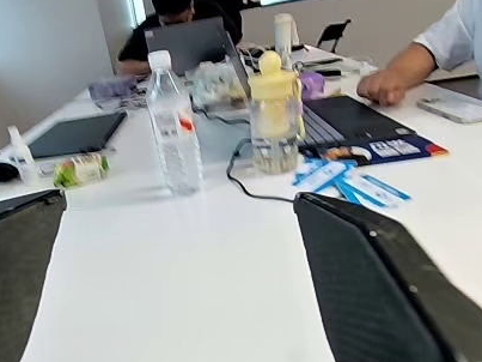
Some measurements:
Side to side, the width of the bottle located at (170, 110) is about six centimetres.
The span of the bottle located at (170, 110) along its longest direction is twenty-three centimetres.
The picture puts the bottle located at (170, 110) at a depth of fifty-six centimetres.
